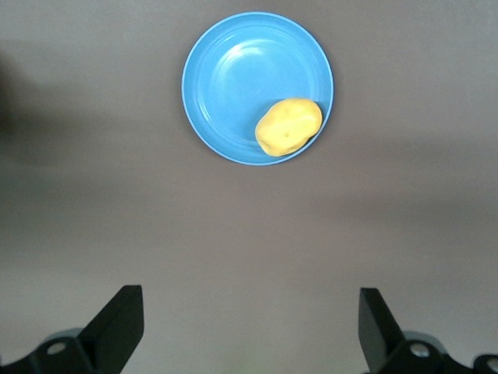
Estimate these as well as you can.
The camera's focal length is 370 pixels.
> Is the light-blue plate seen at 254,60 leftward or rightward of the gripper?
Left
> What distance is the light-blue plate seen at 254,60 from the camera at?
492 millimetres
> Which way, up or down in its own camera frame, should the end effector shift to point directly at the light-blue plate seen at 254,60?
Up
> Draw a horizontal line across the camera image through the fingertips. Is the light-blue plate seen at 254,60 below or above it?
Above
